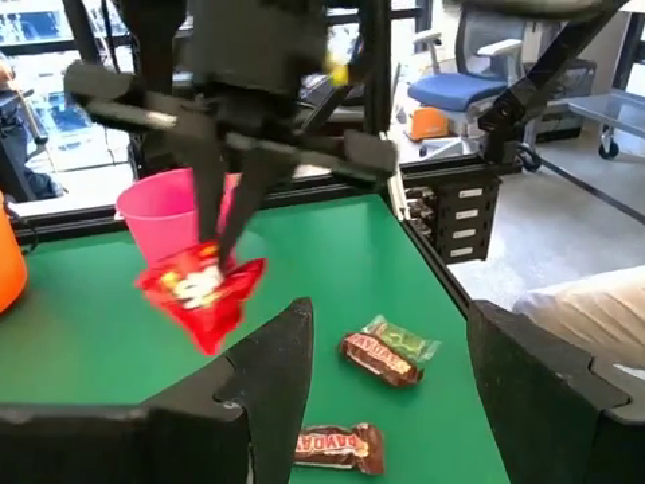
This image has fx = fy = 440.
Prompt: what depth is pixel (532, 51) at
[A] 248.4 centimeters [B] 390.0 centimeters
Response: [A] 248.4 centimeters

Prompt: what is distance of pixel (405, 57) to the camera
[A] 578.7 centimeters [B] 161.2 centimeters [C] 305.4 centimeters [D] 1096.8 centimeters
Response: [C] 305.4 centimeters

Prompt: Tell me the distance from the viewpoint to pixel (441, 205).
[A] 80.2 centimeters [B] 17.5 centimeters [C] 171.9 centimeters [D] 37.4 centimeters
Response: [A] 80.2 centimeters

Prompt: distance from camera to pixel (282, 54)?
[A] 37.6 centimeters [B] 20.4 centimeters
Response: [B] 20.4 centimeters

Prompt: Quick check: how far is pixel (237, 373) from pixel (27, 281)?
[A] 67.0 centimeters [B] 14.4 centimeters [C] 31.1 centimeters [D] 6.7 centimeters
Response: [A] 67.0 centimeters

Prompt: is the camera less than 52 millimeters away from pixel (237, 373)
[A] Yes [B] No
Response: [B] No

